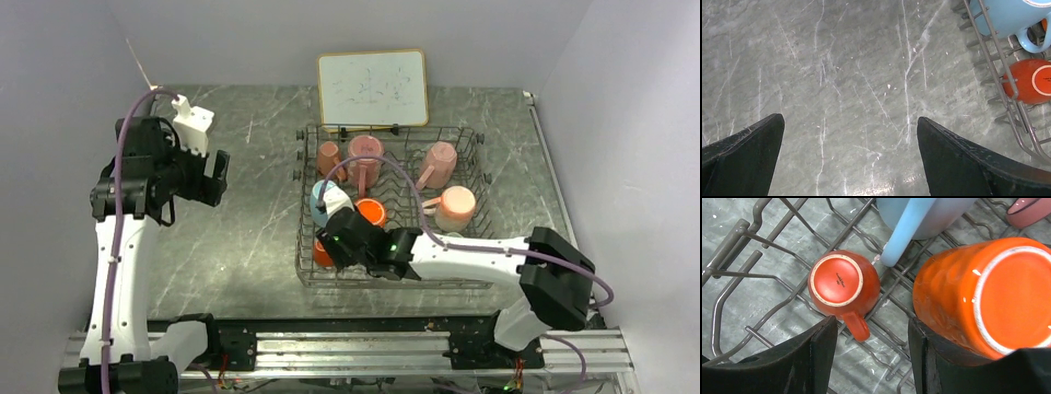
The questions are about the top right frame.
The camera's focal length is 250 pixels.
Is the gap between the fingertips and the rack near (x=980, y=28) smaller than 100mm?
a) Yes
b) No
b
